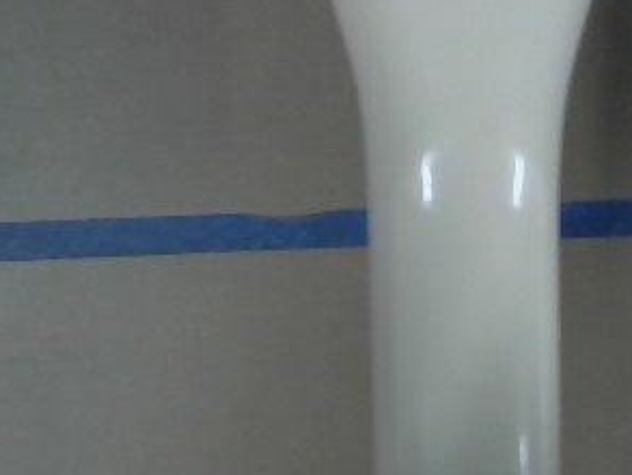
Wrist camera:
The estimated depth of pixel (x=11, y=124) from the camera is 234 millimeters.
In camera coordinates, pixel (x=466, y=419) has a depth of 115 millimeters.
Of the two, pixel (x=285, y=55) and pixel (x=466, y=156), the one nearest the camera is pixel (x=466, y=156).
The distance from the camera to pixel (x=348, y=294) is 253 millimeters.
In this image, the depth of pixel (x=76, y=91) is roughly 231 millimeters.
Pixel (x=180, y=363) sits 259 millimeters from the camera.
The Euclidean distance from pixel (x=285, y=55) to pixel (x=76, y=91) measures 48 millimeters.
